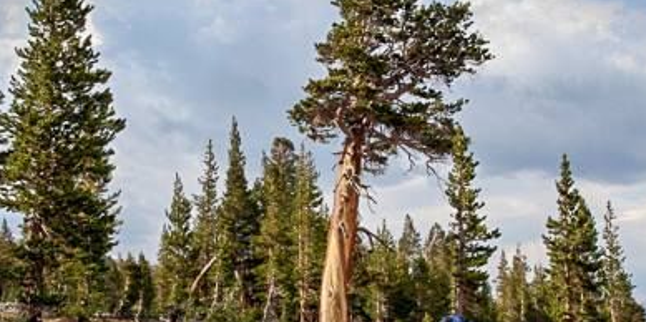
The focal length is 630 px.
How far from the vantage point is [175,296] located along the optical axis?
58.7 meters

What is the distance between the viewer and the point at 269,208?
5631cm

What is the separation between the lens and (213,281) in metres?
62.4

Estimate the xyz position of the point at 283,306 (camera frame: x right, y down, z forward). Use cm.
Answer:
(-333, 1210, 5174)

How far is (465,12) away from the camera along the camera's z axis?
2455 cm

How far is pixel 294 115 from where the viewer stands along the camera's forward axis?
26271 millimetres

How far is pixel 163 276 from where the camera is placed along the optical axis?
240 feet

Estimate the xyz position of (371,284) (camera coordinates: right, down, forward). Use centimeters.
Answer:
(469, 1210, 6098)

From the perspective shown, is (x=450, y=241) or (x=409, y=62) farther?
(x=450, y=241)

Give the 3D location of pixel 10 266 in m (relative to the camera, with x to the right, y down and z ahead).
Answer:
(-11.66, 3.94, 23.18)

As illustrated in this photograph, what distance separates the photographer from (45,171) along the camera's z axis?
24388 millimetres

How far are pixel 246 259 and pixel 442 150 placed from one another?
3948 centimetres

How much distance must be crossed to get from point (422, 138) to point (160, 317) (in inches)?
2307

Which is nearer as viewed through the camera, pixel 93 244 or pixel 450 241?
pixel 93 244

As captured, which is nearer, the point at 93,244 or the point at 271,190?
the point at 93,244

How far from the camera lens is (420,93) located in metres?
25.6

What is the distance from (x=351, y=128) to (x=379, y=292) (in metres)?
40.4

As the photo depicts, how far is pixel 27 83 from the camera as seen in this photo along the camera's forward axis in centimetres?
2549

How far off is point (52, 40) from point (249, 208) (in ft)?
128

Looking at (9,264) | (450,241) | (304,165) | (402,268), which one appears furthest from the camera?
(402,268)

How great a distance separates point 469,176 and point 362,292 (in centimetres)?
2049

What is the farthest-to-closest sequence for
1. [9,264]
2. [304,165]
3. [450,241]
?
[304,165] > [450,241] > [9,264]

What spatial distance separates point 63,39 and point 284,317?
2822 cm
